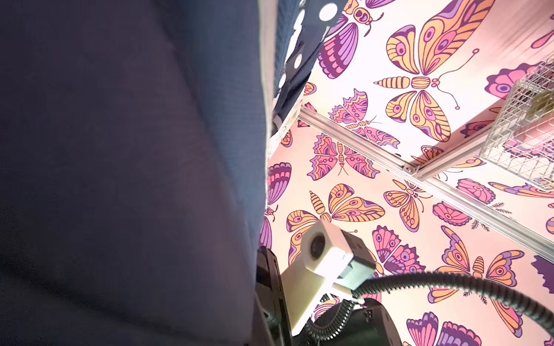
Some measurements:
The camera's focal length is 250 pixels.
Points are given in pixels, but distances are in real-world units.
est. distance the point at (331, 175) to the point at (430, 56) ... 404 millimeters
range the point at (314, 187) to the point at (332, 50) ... 381 millimeters
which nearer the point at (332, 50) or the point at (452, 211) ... The point at (332, 50)
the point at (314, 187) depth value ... 819 millimeters
